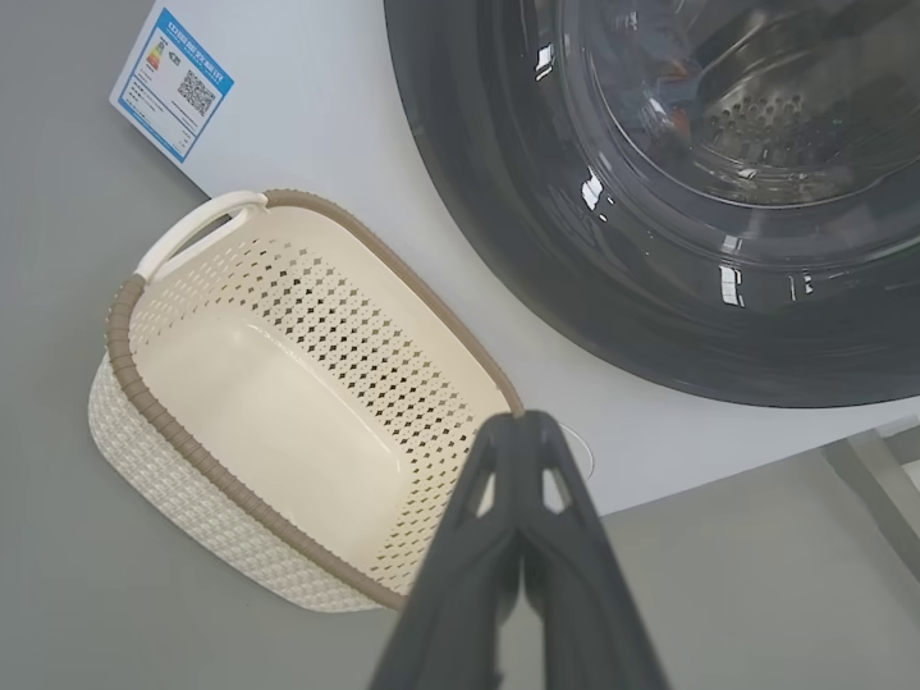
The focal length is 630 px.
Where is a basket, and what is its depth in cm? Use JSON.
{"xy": [296, 396], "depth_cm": 53.1}
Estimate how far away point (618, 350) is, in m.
0.444
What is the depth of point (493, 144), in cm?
39.6
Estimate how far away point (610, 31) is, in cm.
38.5
